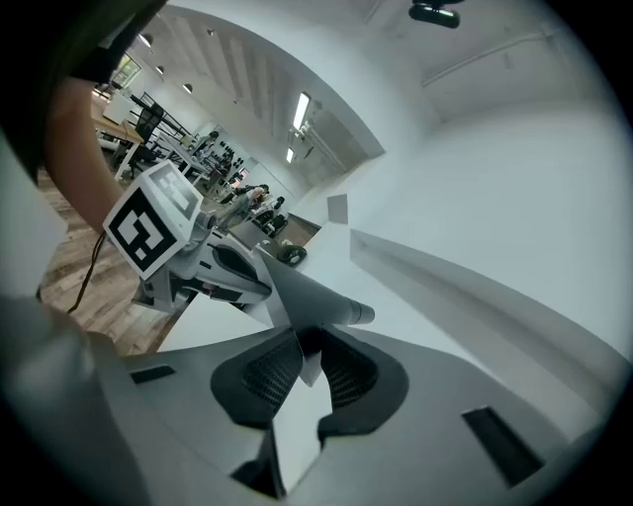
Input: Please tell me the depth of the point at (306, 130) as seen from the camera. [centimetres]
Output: 255.5
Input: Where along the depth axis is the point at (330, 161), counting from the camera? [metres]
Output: 3.032
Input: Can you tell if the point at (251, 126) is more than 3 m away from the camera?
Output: yep
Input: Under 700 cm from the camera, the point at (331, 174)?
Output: yep
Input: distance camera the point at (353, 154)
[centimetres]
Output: 279.0
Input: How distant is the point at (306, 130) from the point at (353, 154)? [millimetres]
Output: 1096
